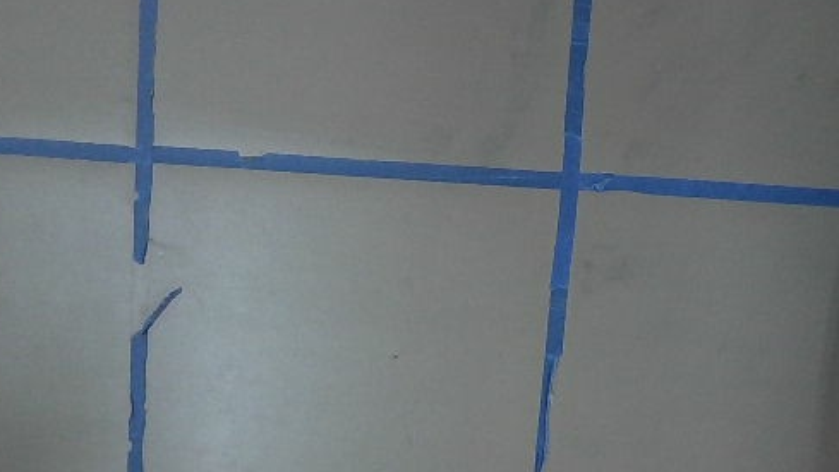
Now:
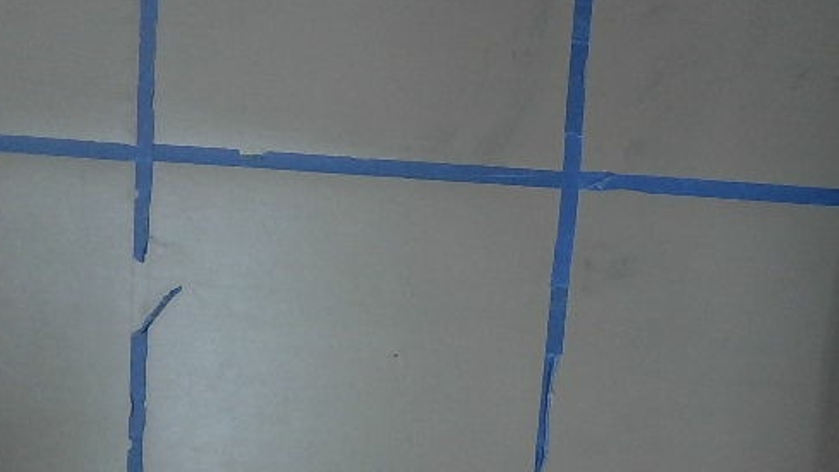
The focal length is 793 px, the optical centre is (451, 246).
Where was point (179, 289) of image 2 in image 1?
[179, 290]
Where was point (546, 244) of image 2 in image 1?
[545, 245]
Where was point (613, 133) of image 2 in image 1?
[612, 134]
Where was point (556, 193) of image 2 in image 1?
[556, 194]
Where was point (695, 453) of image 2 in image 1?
[695, 455]
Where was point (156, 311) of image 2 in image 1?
[157, 313]
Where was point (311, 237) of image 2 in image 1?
[310, 239]
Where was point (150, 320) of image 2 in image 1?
[150, 321]
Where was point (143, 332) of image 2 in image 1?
[143, 333]
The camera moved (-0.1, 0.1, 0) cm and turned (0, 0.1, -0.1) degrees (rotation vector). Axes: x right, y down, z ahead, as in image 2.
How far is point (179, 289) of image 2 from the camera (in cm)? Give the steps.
Match in image 1: (179, 290)
Lens distortion: small
With the camera's turn undone = (179, 290) rotated by (0, -0.1, 0.1) degrees = (177, 290)
Parallax in x = 177 - 179 = -2 px, too small to triangulate
Depth by eye ~ 46.7 cm
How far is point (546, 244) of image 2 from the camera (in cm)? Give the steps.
Match in image 1: (545, 245)
Lens distortion: small
With the camera's turn undone = (545, 245) rotated by (0, -0.1, 0.1) degrees = (544, 245)
Parallax in x = 544 - 546 = -2 px, too small to triangulate
Depth by eye ~ 45.9 cm
